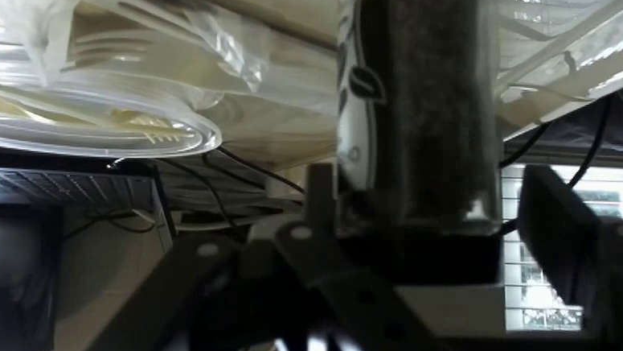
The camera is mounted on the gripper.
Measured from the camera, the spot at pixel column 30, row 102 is 12.0 inches away.
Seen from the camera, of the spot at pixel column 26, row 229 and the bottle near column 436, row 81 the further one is the spot at pixel column 26, row 229.
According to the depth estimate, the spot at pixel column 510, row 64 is 9.6 inches from the camera.
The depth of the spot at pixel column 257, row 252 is 5.0 inches.
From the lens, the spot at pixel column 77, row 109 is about 11.8 inches away.
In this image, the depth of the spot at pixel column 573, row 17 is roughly 7.7 inches.
